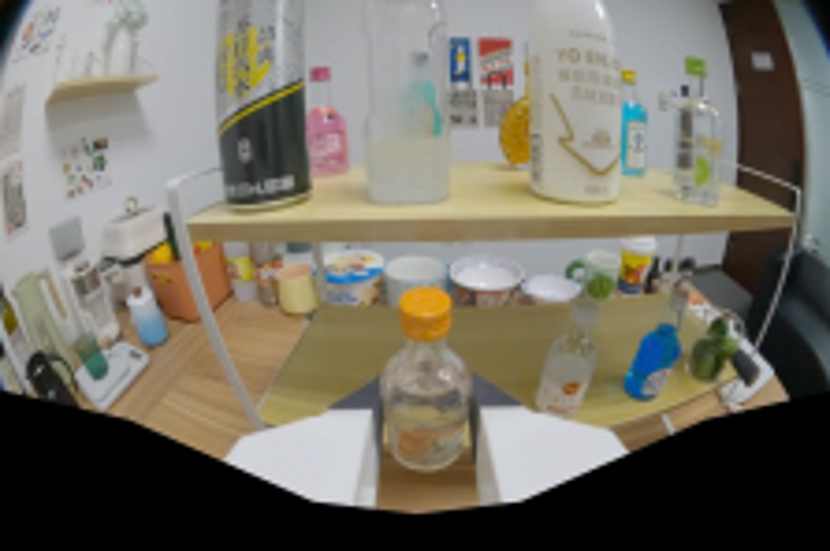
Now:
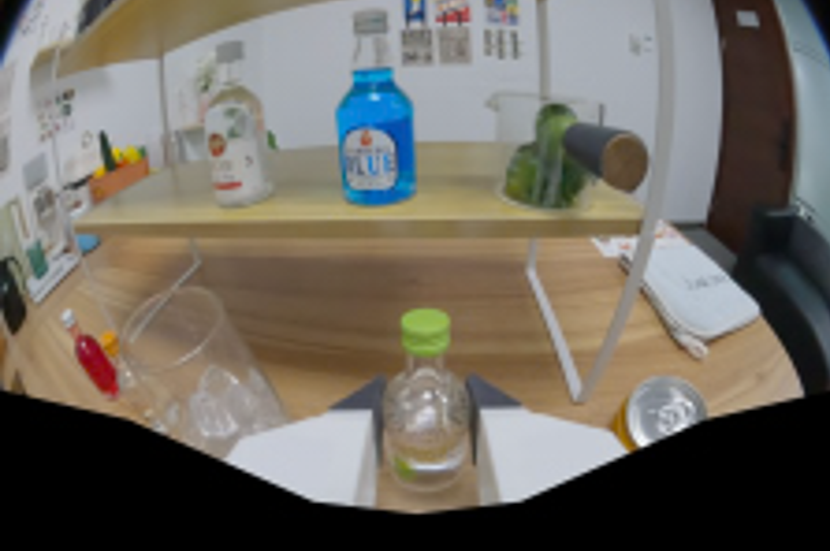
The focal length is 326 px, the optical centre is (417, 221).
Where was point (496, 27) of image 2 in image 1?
hidden
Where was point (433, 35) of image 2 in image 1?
[478, 97]
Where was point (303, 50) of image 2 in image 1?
[346, 105]
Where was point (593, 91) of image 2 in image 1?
hidden
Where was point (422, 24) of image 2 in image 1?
[467, 85]
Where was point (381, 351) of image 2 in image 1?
hidden
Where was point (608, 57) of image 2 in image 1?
hidden
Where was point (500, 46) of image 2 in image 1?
hidden
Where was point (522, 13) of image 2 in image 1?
hidden
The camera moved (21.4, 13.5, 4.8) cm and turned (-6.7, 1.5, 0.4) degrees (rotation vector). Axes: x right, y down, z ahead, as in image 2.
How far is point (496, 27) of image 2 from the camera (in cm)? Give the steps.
Match in image 1: hidden, so can't triangulate
Depth by eye ≈ 160.9 cm
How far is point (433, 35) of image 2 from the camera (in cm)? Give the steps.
Match in image 1: (478, 97)
Lens distortion: too large to triangulate
Depth by eye ≈ 165.4 cm
